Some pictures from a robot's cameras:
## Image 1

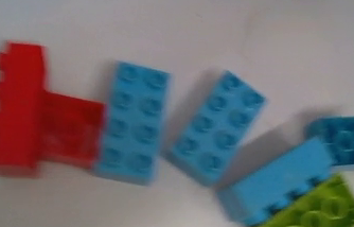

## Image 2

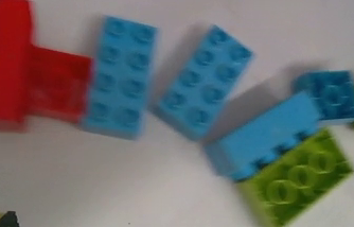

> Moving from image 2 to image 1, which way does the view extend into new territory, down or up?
up
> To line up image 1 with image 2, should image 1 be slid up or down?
up
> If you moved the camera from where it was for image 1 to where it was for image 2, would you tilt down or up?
down
